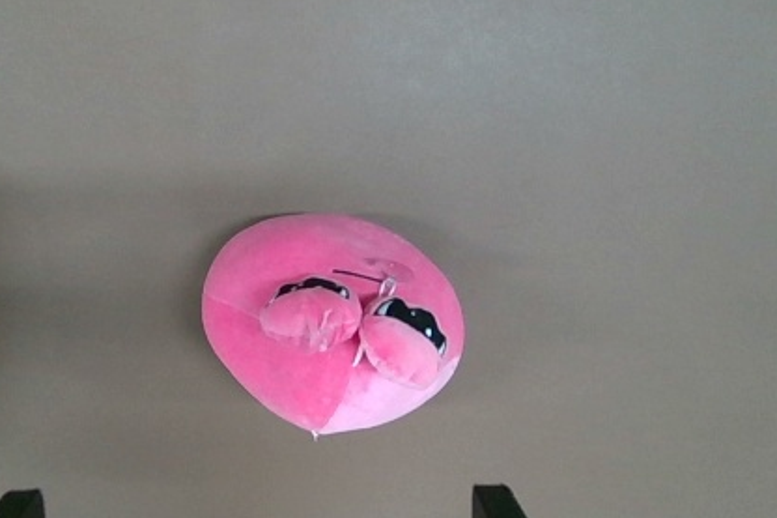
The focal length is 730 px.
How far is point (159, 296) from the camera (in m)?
0.603
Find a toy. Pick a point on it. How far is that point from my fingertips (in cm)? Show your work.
Where the fingertips would meet: at (261, 500), depth ≈ 16.4 cm
Toy: at (331, 316), depth ≈ 41.4 cm
Ahead = object depth - fingertip depth = 41.4 - 16.4 = 25.0 cm
Right of the fingertips ≈ 2.4 cm
Down from the fingertips ≈ -1.4 cm
Straight-line distance = sqrt(ahead^2 + right^2 + down^2) = sqrt(25.0^2 + 2.4^2 + (-1.4)^2) = 25.2 cm
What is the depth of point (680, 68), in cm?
55.2
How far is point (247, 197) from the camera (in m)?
0.585
